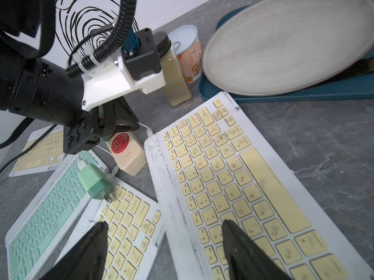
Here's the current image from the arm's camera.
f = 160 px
**Question:** Distance the end effector must still advance to draw even with the mint keyboard seen at 47,213?
**Answer:** Still 6.1 inches.

**Question:** How far do the arm's fingertips sit from the can seen at 193,57?
**Answer:** 10.0 inches, roughly.

**Question:** I need to line up with the beige socket block seen at 125,155. How far sideways?
**Answer:** About 2.6 inches to the left.

**Question:** Determine how far the end effector tips are from the mint-green charger seen at 95,181.
**Answer:** About 6.5 inches straight-line.

**Question:** Find the left/right offset of the mint keyboard seen at 47,213 relative to the tips of the gripper.
**Answer:** 9.3 inches to the left to line up with the mint keyboard seen at 47,213.

**Question:** How far ahead along the tool axis is the beige socket block seen at 125,155 from the TCP?
**Answer:** Around 6.0 inches to go.

